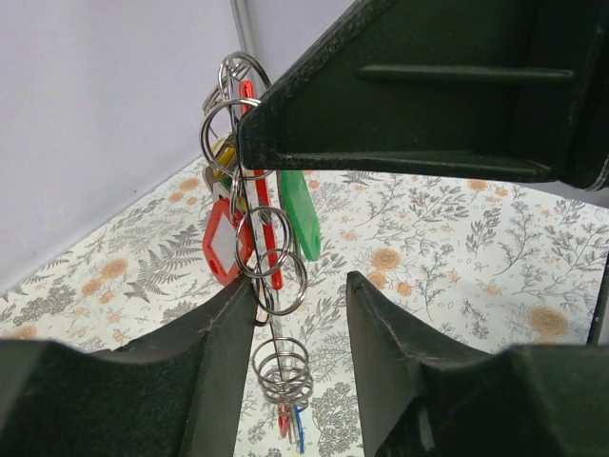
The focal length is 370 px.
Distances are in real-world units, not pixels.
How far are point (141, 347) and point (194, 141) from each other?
0.773 meters

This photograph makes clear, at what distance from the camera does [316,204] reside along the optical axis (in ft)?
2.034

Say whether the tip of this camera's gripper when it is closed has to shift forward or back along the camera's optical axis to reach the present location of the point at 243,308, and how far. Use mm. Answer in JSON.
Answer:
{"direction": "back", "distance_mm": 27}

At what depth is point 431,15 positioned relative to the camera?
0.083 meters

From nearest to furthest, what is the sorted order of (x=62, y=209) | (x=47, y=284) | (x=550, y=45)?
(x=550, y=45), (x=47, y=284), (x=62, y=209)

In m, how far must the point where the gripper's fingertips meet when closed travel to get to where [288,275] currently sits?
0.366

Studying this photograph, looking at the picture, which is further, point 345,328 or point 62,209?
point 62,209

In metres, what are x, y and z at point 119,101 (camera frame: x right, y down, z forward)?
(-0.321, -0.226, 0.628)

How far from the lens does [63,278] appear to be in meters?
0.568

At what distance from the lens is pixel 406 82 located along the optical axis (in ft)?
0.292

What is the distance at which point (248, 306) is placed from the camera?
0.135m

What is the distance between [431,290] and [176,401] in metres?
0.447

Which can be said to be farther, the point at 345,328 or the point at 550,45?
the point at 345,328

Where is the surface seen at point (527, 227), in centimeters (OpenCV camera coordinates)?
(31.6, -0.9, 52.5)

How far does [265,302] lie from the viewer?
0.141 m

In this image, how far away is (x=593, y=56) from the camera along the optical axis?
0.077m

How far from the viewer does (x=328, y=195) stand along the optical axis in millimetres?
630

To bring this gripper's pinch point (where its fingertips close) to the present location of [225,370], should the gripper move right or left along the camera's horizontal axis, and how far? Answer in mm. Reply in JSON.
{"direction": "left", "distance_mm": 18}

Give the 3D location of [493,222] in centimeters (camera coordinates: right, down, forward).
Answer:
(27.4, -1.7, 54.1)

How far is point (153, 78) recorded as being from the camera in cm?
66.2

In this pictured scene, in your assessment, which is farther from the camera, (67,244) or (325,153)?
(67,244)

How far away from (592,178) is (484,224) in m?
0.496

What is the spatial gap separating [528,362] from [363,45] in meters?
0.075

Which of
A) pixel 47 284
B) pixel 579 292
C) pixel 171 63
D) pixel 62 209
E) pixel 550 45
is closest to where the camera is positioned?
pixel 550 45

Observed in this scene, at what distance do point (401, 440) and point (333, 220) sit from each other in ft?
1.689

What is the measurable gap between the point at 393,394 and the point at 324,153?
59 millimetres

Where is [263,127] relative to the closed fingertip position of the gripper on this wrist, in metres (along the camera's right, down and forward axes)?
(-0.007, -0.045, -0.059)
